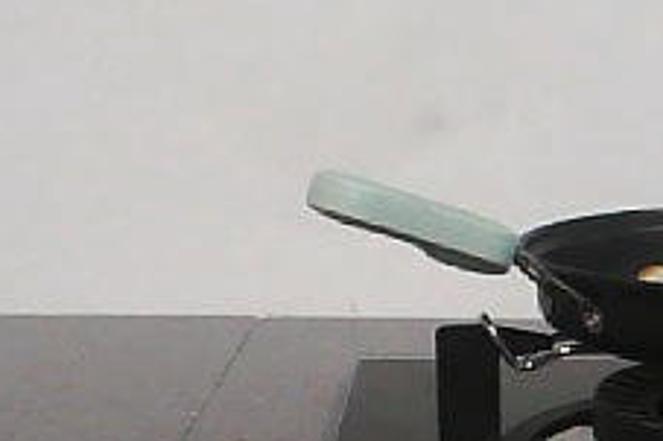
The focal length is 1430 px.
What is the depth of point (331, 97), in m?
0.728
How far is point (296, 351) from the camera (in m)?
0.688
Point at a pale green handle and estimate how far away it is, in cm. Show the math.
Pixel: (407, 217)
Opposite edges: (311, 189), (516, 257)
Span in the image = sqrt((516 - 311)^2 + (257 - 189)^2) = 216 px
Actual span ≈ 6.2 cm
Distance = focal length * actual span / span in the image = 1430 * 6.2 / 216 = 41.0 cm
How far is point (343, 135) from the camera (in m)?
0.734
